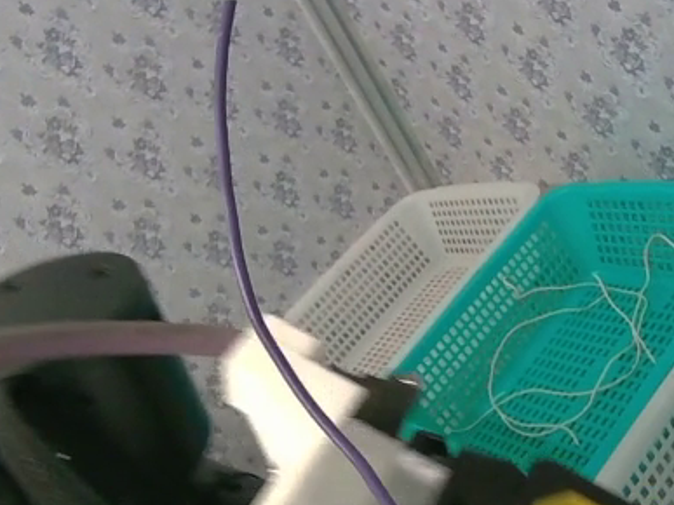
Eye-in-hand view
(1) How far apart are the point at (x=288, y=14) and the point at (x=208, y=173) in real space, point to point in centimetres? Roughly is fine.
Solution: Straight line: 22 cm.
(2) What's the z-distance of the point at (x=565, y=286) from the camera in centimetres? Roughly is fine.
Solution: About 75 cm from the camera.
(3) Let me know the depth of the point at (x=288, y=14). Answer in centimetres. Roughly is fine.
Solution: It's roughly 87 cm from the lens.
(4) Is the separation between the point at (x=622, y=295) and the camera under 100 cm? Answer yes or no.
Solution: yes
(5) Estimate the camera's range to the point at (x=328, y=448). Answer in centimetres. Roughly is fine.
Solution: Estimated at 12 cm.
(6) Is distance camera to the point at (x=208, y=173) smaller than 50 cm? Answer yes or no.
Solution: no
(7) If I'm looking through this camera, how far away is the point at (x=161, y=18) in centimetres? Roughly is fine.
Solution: I'd say 79 cm.
